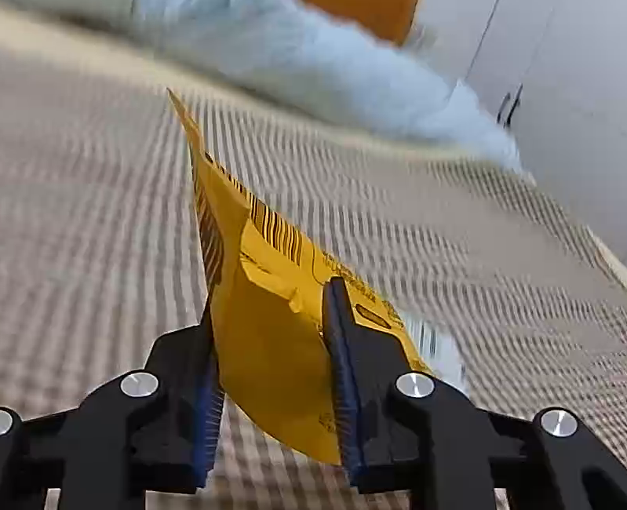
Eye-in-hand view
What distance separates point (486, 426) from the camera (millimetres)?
approximately 71 millimetres
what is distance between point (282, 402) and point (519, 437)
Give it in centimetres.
approximately 5.1 centimetres
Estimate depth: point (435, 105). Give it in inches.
approximately 37.5 inches
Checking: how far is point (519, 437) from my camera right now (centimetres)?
approximately 7.4 centimetres
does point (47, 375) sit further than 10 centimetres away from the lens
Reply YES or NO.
YES
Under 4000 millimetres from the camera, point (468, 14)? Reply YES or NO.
YES
